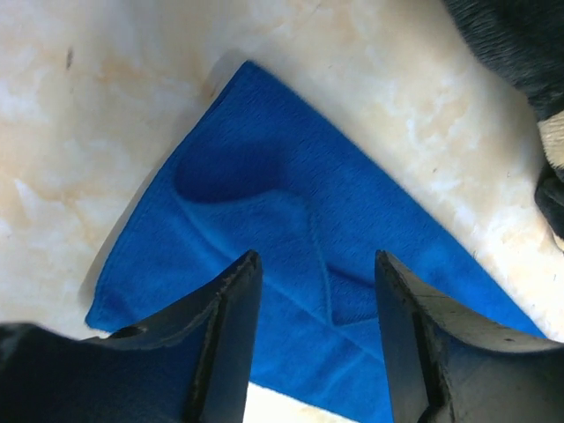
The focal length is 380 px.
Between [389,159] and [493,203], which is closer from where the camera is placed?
[389,159]

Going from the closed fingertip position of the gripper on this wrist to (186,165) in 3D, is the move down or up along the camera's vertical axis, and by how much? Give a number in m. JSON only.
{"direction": "up", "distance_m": 0.041}

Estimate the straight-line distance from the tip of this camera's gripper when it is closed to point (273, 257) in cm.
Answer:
4.8

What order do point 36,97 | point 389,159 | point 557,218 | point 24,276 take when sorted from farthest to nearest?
point 557,218 > point 389,159 > point 24,276 > point 36,97

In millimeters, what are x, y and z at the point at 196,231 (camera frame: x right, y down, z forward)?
(-42, 10, 193)

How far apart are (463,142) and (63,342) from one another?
23.5 centimetres

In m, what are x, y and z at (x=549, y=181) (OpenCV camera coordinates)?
(0.182, -0.020, 0.241)

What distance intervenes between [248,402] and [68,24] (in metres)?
0.23

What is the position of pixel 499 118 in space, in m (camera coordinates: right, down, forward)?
(0.136, -0.058, 0.226)

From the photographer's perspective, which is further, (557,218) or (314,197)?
(557,218)

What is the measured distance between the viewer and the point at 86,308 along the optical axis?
0.20 m

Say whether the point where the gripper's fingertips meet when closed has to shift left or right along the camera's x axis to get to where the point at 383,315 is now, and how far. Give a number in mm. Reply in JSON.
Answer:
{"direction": "right", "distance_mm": 20}

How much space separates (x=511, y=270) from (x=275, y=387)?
20.1cm

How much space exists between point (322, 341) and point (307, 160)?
4.94 inches

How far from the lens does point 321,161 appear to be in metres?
0.20

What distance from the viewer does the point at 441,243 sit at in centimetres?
24.4

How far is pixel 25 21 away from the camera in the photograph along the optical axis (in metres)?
0.15

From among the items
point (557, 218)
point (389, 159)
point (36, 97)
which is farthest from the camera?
point (557, 218)

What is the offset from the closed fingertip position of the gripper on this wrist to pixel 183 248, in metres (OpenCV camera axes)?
(-0.063, -0.001, 0.049)

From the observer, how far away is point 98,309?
19.5 cm

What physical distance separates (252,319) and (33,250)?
0.385 feet

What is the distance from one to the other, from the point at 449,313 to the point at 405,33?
0.16m

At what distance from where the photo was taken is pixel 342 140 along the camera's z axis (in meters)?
0.20

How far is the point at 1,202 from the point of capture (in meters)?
0.17

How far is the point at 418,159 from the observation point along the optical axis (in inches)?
8.69

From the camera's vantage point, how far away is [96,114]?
6.57 inches

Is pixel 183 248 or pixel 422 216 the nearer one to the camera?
pixel 183 248
